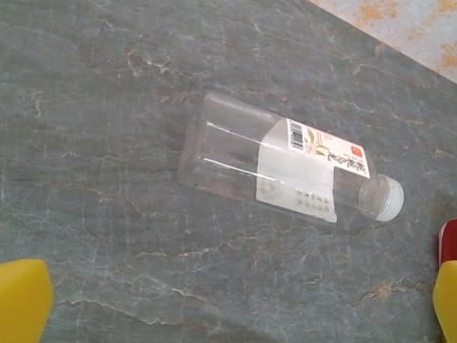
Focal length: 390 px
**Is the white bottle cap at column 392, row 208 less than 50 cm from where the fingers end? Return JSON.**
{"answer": true}

